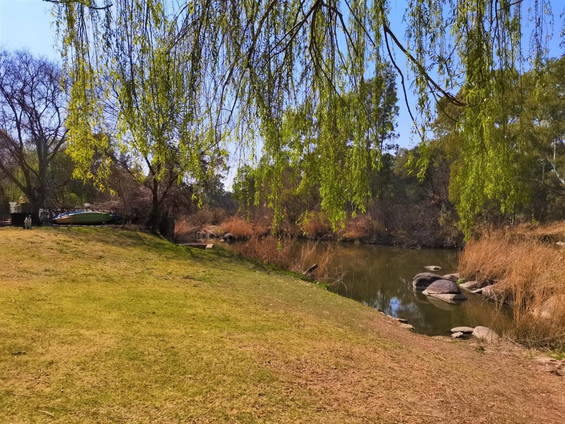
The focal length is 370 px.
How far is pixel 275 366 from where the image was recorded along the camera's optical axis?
3.39 metres

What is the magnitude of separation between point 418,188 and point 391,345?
86.0ft

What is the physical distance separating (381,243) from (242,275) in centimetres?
1785

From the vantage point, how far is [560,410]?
3695mm

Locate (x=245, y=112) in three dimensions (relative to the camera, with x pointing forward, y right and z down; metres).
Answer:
(3.68, -0.36, -0.98)

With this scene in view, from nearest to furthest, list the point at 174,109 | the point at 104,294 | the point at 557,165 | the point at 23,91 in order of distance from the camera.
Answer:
the point at 174,109 < the point at 104,294 < the point at 23,91 < the point at 557,165

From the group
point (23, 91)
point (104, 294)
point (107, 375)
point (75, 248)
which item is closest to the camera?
point (107, 375)

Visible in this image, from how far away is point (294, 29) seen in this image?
12.2 ft

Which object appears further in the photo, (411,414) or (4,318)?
(4,318)

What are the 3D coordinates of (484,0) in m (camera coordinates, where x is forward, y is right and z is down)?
(3.23, 1.74, -1.82)

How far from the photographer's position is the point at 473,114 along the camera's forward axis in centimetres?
308

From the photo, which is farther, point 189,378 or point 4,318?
point 4,318

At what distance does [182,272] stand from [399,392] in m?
5.65

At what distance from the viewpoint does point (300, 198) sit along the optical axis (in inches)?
189

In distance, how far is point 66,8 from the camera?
9.46 ft

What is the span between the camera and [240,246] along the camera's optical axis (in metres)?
15.6

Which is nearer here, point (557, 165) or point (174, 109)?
point (174, 109)

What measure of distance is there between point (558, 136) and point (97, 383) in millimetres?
24246

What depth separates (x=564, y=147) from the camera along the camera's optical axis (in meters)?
21.2

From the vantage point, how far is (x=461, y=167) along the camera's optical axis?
384cm

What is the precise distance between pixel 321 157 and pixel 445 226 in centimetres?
2146

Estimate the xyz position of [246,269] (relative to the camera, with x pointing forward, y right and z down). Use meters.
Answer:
(9.70, -0.92, 1.48)

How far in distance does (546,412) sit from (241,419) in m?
3.05
